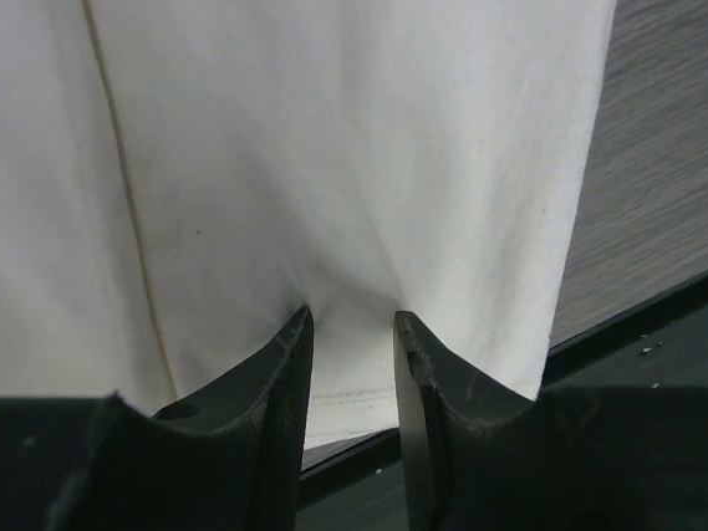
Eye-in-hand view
Between the spot at (607,348) and the cloth at (340,147), the nearer to the camera turns out to be the cloth at (340,147).
From the spot at (421,494) to the cloth at (340,147) it is 8.3 cm.
Between the spot at (421,494) and the spot at (173,170), the object deeper in the scene is the spot at (173,170).
